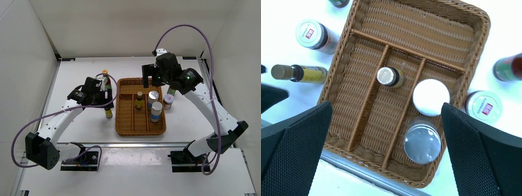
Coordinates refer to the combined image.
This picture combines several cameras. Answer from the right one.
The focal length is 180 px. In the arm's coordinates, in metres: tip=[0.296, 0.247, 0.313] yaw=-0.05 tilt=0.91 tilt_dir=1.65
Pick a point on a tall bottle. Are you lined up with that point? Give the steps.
Tall bottle: at (518, 66)
Going straight down, the gripper lands at: (409, 95)
Gap right in the image ≈ 0.192 m
Gap up in the image ≈ 0.055 m
Image right, in the arm's axes = (cos(yaw), sin(yaw)) = (cos(-0.05), sin(-0.05)) = (0.999, -0.050)
Image up, in the arm's axes = (-sin(yaw), cos(yaw)) = (0.050, 0.999)
Move = gap right × image right + gap up × image up = 0.192 × (0.999, -0.050) + 0.055 × (0.050, 0.999) = (0.195, 0.045) m
Goal = tip + move = (0.296, 0.247) + (0.195, 0.045) = (0.491, 0.292) m
Length of the move = √(0.195² + 0.045²) = 0.200 m
Lined up (within 0.02 m)? 0.200 ≥ 0.02, so no
